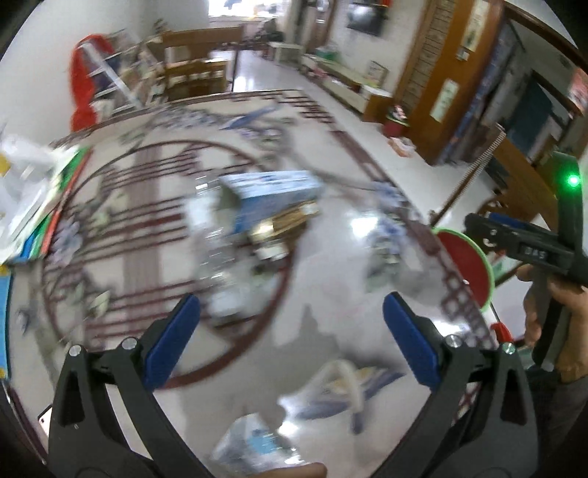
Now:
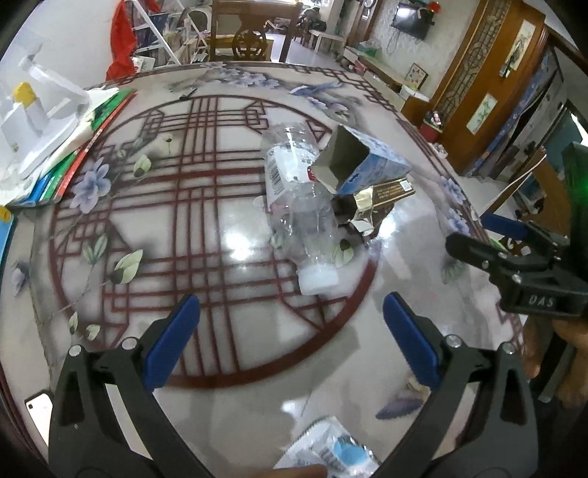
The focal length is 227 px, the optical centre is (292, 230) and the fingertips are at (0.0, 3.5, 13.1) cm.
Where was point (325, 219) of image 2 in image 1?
[239, 251]
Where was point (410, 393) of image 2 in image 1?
[330, 397]
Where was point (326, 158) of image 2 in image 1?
[221, 204]
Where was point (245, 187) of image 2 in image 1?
[178, 232]
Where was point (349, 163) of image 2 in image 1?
[237, 207]
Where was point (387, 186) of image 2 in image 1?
[286, 214]
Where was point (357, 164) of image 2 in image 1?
[240, 208]
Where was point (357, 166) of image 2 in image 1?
[240, 209]
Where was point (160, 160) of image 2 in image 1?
[115, 215]
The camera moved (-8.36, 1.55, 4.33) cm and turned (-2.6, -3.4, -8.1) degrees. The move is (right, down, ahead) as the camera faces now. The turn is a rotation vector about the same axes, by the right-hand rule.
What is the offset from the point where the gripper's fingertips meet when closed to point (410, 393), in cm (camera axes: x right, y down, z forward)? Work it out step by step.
In image 1: (330, 397)
Lens distortion: too large to triangulate
Depth ≈ 15.2 cm
Right of the camera ≈ 11.2 cm
Down from the camera ≈ 15.5 cm
From the fingertips = (right, down, depth) − fingertips = (11.2, 15.5, 15.2) − (0.0, 3.5, 13.1) = (11.2, 12.0, 2.1) cm
Is that point where the fingertips would close? no
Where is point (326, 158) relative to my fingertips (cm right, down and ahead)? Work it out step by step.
In image 1: (221, 204)
Lens distortion: small
With the camera's turn undone = (221, 204) rotated by (2.6, 3.4, 8.1) degrees = (240, 185)
Disparity in x = 240 − 326 = -86 px
Pixels from centre = 240 − 292 = -52 px
Depth = (focal length × move right − pixels from centre × move ahead) ÷ disparity = (227 × (-8.36) − (-52) × 4.33) ÷ (-86) = (-1897.72 − (-225.16)) ÷ (-86) = -1672.56 ÷ (-86) = 19.4 cm
Right of the camera ≈ 3.0 cm
Down from the camera ≈ -6.5 cm
From the fingertips = (right, down, depth) − fingertips = (3.0, -6.5, 19.4) − (0.0, 3.5, 13.1) = (3.0, -10.0, 6.3) cm
Is that point where the fingertips would close? no
